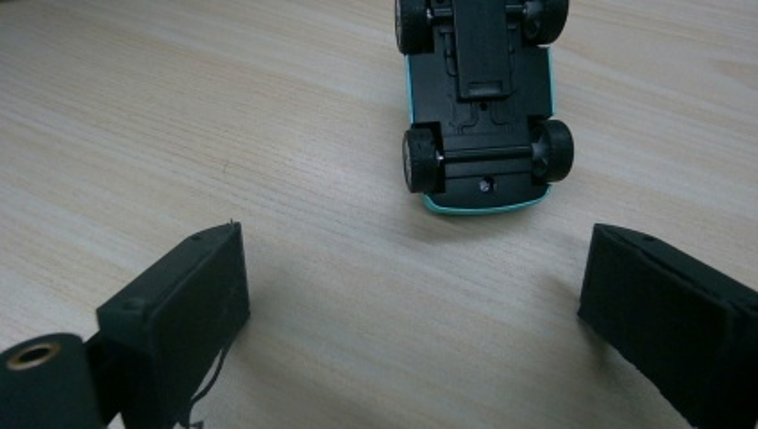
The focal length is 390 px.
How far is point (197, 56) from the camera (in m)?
0.146
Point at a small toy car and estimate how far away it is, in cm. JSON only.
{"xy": [488, 152], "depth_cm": 10.0}
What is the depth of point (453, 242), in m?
0.109
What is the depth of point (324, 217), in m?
0.113
